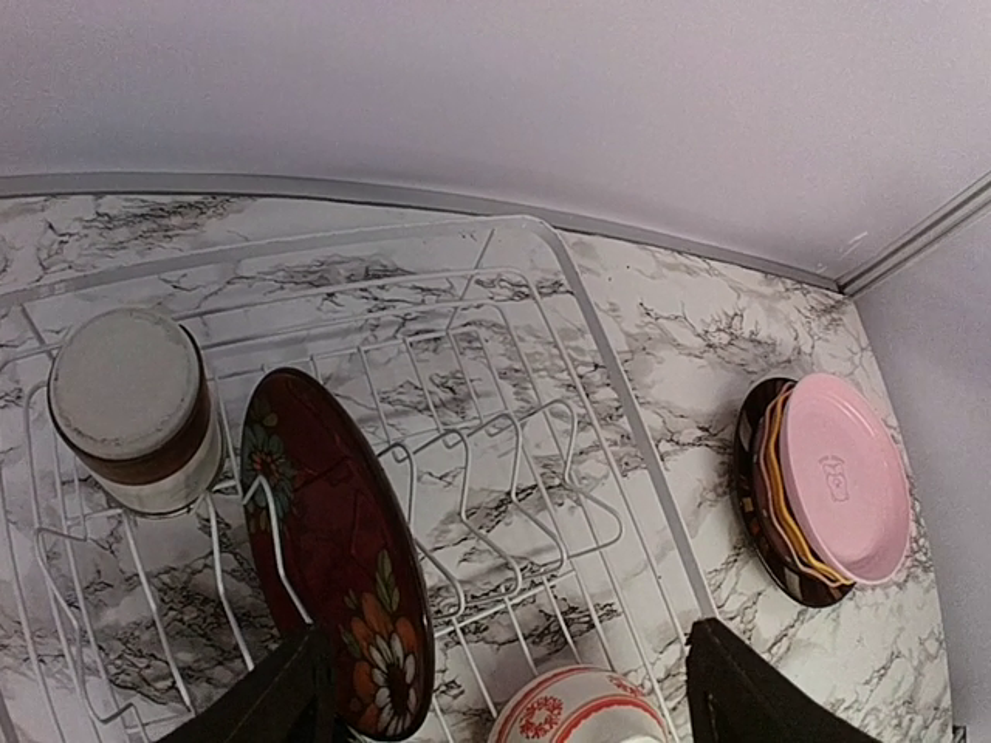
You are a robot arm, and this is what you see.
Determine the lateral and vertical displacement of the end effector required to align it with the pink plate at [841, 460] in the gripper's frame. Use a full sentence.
To center the pink plate at [841, 460] on the tool axis, the gripper moves 31.1 cm right and 14.8 cm down.
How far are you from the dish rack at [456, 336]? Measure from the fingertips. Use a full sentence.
The Euclidean distance from the gripper fingertips to the dish rack at [456, 336] is 28.6 cm.
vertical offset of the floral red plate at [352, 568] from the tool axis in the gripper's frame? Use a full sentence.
The gripper's vertical error to the floral red plate at [352, 568], expressed in its own frame, is 4.5 cm down.
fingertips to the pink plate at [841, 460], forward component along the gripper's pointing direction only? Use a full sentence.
Measured along the approach axis, the fingertips are short of the pink plate at [841, 460] by 28.8 cm.
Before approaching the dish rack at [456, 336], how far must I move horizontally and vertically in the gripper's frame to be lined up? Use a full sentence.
The alignment correction needed for the dish rack at [456, 336] in the gripper's frame is 3.7 cm left and 3.2 cm down.
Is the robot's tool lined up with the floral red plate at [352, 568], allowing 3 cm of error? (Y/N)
N.
